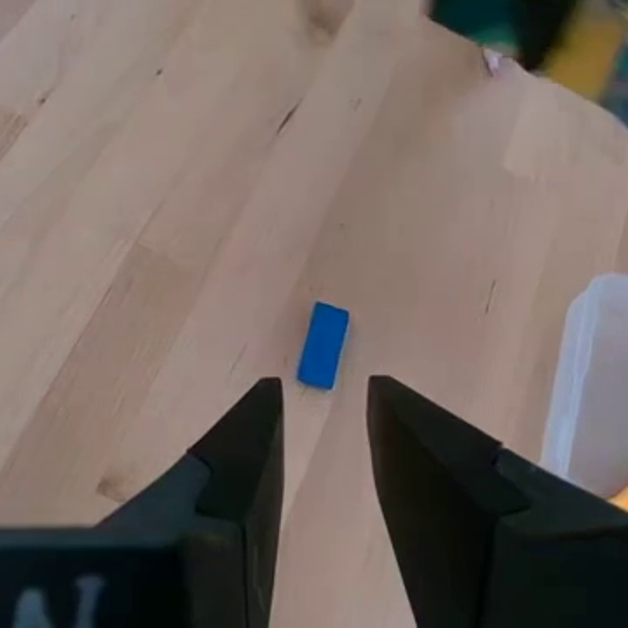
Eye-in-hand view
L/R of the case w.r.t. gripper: right
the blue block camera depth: 12.6 in
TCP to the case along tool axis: 8.2 in
